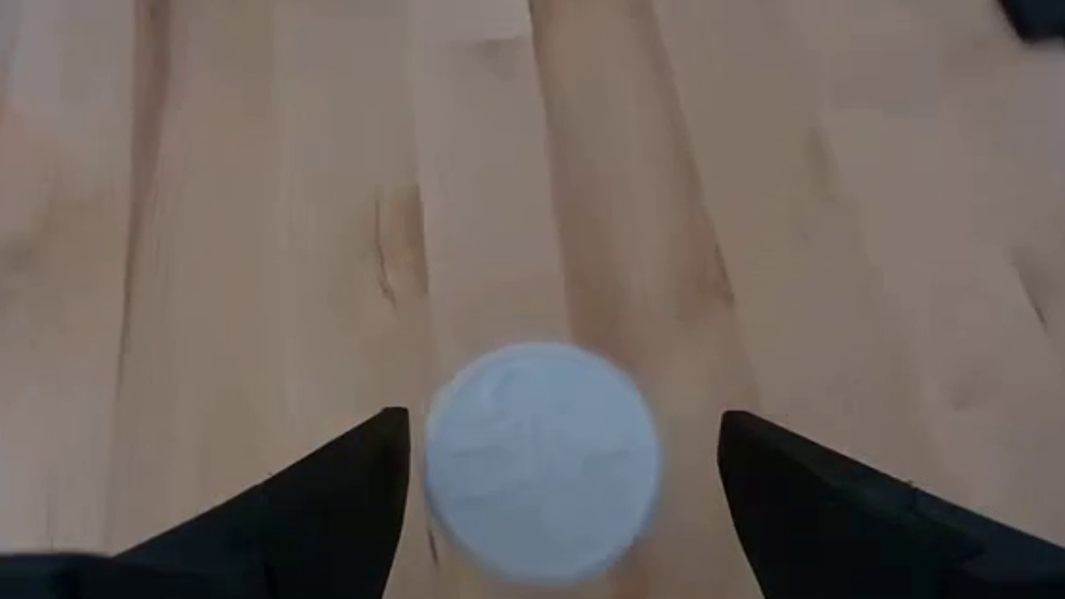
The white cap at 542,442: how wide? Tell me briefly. The white cap at 542,442 is approximately 3.6 centimetres in width.
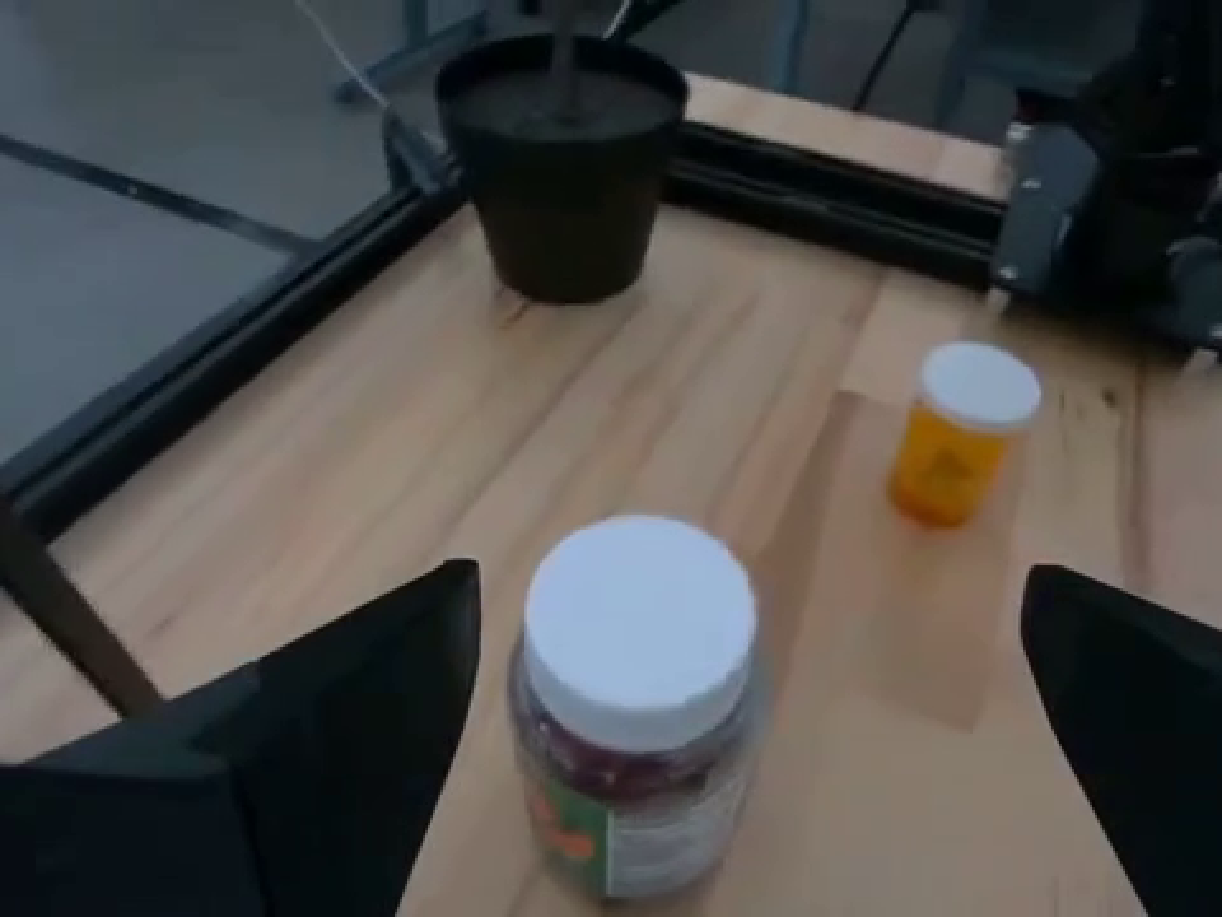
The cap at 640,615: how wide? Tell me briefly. The cap at 640,615 is approximately 4.8 centimetres in width.
